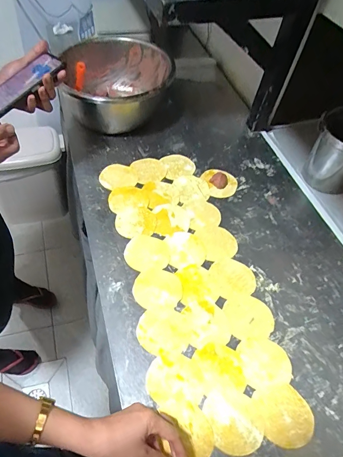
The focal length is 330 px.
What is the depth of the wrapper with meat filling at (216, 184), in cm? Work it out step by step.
Opposite edges: (202, 181), (237, 181)
Real size ≈ 7.8 cm
Size in pixels = 237 − 202 = 35 px
Distance from the camera = focal length × real size ÷ size in pixels = 330 × 7.8 ÷ 35 = 73.5 cm
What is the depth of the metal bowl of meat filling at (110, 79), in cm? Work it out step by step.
Opposite edges: (59, 85), (169, 85)
Real size ≈ 27.6 cm
Size in pixels = 169 − 59 = 110 px
Distance from the camera = focal length × real size ÷ size in pixels = 330 × 27.6 ÷ 110 = 82.8 cm
